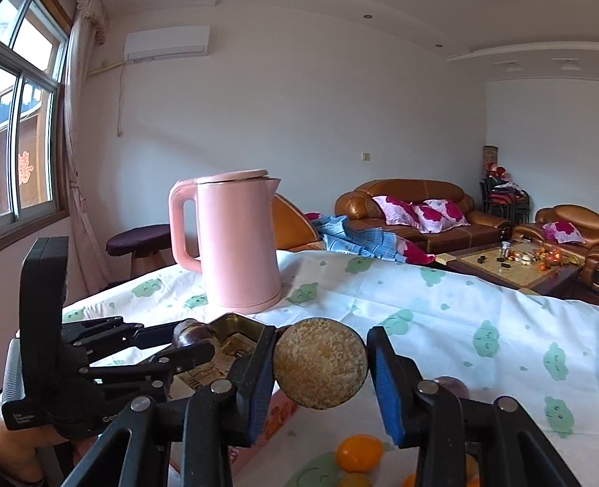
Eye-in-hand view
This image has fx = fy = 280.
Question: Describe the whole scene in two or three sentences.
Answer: In the foreground, black gripper jaws hold a round, speckled tan item over a white cloth with green cartoon prints, where a pink kettle and some small orange fruit also sit. Behind it is a living room with brown sofas, pink and white cushions and a low table covered with small items. There is a window on the left and an air conditioner high on the pale wall.

Question: distance from camera to the point at (242,97)? A rough figure will do. Reply in plain English.
Answer: About 2.3 meters from the camera.

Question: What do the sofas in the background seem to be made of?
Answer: Brown leather or imitation leather

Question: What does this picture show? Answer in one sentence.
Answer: A black gripper holds a round, tan, rough-textured item above a cloth-covered surface in a living room, with a pink electric kettle nearby.

Question: Is the distance from the camera to the point at (312,145) smaller than the distance from the camera to the point at (168,440)?
Answer: No

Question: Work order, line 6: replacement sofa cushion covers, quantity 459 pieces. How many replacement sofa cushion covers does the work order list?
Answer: The work order lists 459 pieces.

